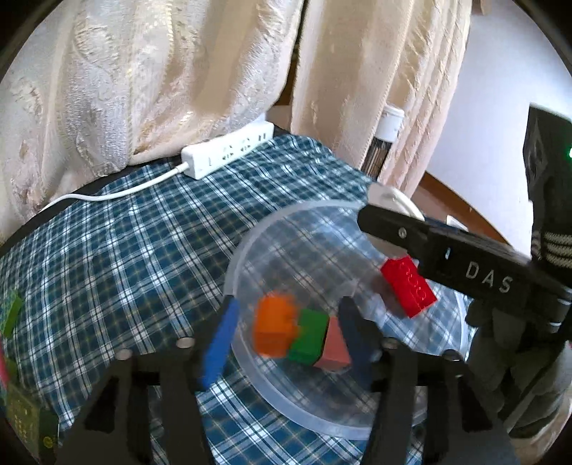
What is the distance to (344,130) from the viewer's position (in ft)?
1.514

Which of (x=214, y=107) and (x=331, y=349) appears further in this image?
(x=214, y=107)

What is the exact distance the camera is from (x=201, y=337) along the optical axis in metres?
0.080

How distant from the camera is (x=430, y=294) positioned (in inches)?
7.07

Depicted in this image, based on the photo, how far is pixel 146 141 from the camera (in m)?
0.265

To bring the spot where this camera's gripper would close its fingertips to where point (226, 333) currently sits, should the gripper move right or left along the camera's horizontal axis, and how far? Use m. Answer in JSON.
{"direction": "left", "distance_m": 0.028}

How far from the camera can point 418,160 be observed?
111.9 cm

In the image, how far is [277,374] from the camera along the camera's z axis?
0.141m

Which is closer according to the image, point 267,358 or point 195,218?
point 267,358

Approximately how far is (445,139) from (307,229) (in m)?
2.472

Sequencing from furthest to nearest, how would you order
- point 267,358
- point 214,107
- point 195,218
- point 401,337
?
point 214,107
point 195,218
point 401,337
point 267,358

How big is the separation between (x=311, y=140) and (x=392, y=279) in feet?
1.044

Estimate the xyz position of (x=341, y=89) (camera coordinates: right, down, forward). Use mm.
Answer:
(124, -343, 397)

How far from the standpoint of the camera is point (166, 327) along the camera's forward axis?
150mm

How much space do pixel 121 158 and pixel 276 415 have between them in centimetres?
36.4

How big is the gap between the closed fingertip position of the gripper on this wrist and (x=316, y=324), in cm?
3.0

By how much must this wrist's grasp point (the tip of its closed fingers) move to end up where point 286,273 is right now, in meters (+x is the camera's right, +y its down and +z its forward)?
(0.001, -0.005, 0.074)

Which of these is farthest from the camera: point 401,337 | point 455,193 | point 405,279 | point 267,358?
point 455,193

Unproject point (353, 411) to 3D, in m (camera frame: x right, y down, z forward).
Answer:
(0.051, 0.129, 0.124)

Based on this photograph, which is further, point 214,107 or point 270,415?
point 214,107

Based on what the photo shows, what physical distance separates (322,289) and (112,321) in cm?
19.7

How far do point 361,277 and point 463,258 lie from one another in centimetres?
15.3

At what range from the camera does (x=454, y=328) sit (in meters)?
0.178

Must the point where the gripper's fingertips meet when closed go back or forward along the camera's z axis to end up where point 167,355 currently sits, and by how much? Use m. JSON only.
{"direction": "back", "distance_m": 0.064}

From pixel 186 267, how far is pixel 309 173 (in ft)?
0.772

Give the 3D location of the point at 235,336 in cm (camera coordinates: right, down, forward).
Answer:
(-3.2, 5.9, 12.6)

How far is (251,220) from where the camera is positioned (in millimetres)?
243
